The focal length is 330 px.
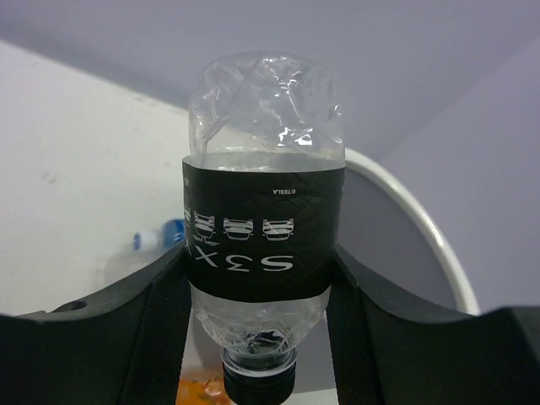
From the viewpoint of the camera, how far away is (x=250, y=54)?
637 mm

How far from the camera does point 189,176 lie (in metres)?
0.108

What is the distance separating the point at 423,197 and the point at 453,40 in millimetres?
386

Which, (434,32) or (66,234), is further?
(434,32)

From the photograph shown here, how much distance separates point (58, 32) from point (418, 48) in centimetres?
71.5

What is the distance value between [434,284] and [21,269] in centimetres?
48.2

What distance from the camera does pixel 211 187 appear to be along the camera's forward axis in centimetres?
10.1

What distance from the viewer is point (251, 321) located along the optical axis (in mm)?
111

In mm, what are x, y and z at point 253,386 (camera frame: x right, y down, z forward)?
(-8, 68, 122)

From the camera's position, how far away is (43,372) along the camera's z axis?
5.3 cm

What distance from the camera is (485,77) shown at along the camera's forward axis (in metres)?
0.811

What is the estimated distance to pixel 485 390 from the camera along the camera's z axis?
0.036 metres

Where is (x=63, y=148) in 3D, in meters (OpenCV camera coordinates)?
(-0.311, -0.083, 0.478)

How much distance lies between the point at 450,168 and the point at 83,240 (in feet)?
2.725

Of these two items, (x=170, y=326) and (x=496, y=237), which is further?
(x=496, y=237)

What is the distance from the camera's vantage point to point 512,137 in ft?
2.450

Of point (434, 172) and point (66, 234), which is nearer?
point (66, 234)
